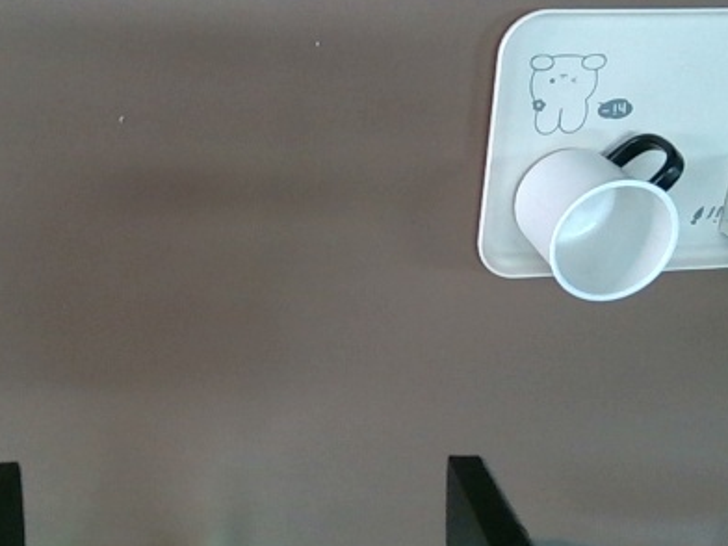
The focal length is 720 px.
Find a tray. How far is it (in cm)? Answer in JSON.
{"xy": [727, 82], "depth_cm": 55.6}
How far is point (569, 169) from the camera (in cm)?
54.8
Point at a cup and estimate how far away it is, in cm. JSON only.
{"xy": [602, 227], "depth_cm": 59.2}
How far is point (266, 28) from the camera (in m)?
0.510
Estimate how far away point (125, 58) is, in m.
0.509
